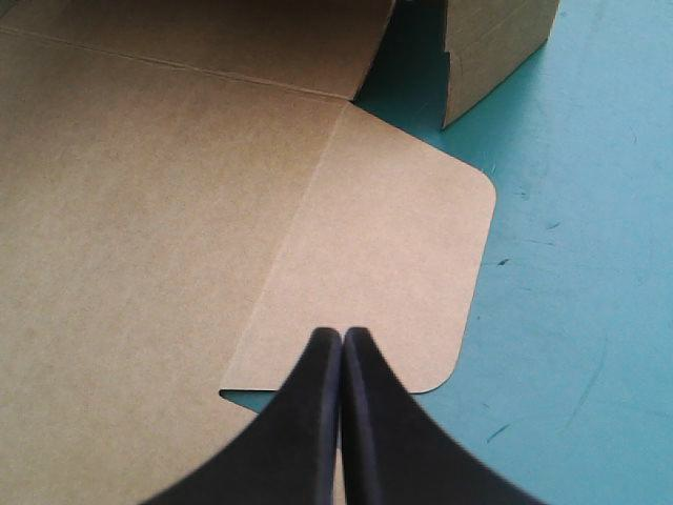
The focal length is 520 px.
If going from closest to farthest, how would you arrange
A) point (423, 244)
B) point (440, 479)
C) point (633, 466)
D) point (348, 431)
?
point (440, 479)
point (348, 431)
point (633, 466)
point (423, 244)

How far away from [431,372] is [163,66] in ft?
0.828

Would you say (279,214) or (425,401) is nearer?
(425,401)

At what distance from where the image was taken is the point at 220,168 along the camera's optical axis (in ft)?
0.975

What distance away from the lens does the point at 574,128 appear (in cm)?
29.0

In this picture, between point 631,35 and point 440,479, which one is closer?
point 440,479

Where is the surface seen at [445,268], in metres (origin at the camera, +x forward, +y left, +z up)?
(0.257, -0.055, -0.020)

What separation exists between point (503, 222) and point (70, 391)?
22.4cm

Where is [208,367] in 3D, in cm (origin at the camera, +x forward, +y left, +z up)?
(24.4, 5.9, -6.5)

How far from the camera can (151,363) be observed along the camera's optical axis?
0.247 metres

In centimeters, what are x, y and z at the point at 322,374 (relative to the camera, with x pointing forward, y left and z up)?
(9.5, 0.2, -2.7)

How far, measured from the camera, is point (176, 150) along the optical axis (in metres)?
0.306

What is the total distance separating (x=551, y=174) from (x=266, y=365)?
17.7cm

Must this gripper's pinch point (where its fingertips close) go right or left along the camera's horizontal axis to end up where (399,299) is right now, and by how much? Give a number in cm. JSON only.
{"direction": "right", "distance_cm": 3.0}

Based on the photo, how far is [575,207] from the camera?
0.267 metres

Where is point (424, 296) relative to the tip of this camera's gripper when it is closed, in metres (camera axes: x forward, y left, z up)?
(0.129, -0.042, -0.001)

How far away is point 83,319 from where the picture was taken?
0.853ft

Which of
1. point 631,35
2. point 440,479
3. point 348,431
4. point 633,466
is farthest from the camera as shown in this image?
point 631,35

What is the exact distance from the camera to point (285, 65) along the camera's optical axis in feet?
1.087

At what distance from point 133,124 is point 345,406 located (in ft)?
0.888

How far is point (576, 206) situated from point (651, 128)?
68 millimetres

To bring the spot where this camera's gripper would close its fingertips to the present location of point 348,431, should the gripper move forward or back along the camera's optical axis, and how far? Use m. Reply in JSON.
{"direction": "back", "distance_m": 0.029}

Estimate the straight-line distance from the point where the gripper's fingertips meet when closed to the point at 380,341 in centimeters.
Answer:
12.4

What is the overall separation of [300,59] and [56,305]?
0.201 m

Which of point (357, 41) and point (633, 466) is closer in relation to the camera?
point (633, 466)

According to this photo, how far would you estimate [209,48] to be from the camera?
0.344 meters

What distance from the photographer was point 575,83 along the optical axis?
1.001 ft
